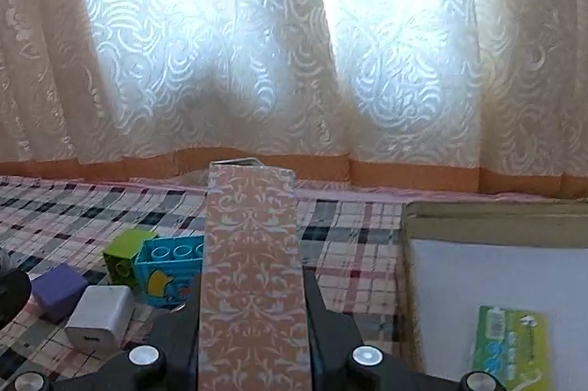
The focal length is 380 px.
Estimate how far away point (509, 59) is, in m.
0.29
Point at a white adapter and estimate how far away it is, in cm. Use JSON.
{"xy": [101, 316], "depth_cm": 22.7}
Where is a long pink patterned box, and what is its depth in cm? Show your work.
Location: (250, 291)
Edge pixels: (200, 300), (305, 300)
Size in pixels = 305 - 200 = 105 px
Physical size ≈ 2.5 cm
Depth = focal length · physical size / size in pixels = 380 · 2.5 / 105 = 9.0 cm
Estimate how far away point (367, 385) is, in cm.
6.9
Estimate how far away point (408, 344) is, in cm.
16.9
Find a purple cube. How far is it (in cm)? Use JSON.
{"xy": [60, 291], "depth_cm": 25.3}
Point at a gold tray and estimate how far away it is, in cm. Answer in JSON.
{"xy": [409, 253], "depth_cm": 21.0}
